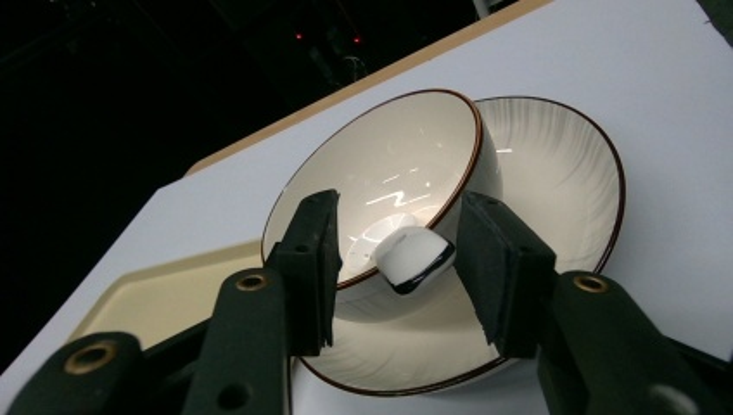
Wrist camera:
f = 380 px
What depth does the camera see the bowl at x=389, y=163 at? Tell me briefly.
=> Around 20.6 cm.
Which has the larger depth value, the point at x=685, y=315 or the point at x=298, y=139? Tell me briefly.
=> Probably the point at x=298, y=139.
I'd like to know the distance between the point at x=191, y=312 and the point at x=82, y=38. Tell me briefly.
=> 136.2 cm or so.
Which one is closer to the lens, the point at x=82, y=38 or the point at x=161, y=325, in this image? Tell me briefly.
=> Pretty sure it's the point at x=161, y=325.
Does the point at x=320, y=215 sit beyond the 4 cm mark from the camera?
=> yes
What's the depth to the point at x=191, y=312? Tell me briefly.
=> 32.6 cm, roughly.
